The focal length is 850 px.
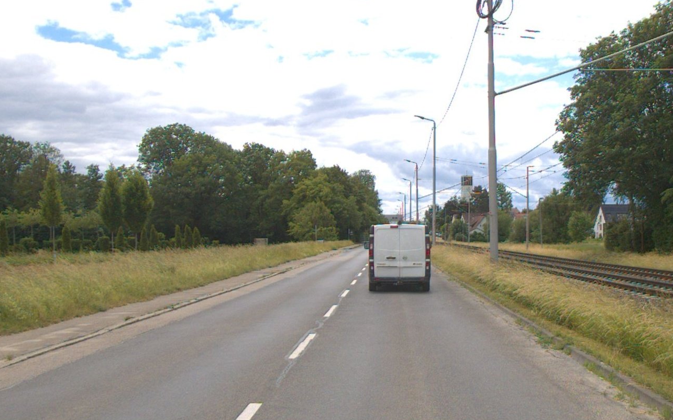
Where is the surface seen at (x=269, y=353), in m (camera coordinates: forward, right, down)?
(11.45, -0.89, 1.85)

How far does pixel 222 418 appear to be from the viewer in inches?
285

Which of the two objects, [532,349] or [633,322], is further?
[532,349]

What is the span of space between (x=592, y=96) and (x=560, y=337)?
5225cm

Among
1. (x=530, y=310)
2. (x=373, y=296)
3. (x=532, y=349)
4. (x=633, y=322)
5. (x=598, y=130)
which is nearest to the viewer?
(x=633, y=322)

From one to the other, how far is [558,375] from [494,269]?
10684mm

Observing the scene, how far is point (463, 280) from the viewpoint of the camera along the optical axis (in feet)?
94.1

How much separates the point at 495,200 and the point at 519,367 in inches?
539

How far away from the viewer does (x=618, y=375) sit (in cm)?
912

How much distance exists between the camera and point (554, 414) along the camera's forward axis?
7.36 m

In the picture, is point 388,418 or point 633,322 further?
point 633,322

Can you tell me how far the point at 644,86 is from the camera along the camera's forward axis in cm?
5645

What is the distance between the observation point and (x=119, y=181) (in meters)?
48.9

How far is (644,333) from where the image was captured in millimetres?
9665

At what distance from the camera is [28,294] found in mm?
16615

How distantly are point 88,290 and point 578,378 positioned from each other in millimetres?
13213

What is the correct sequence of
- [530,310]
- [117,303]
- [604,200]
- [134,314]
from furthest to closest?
[604,200] > [117,303] > [134,314] > [530,310]

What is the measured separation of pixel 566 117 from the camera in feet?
212

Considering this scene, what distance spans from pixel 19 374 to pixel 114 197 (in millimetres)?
38810

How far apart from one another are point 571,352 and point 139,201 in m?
40.8

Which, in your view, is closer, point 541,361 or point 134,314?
point 541,361

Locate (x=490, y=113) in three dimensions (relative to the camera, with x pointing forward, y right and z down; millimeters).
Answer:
(23410, 4285, -2572)

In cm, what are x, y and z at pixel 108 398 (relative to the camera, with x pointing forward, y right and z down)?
(848, -224, 177)
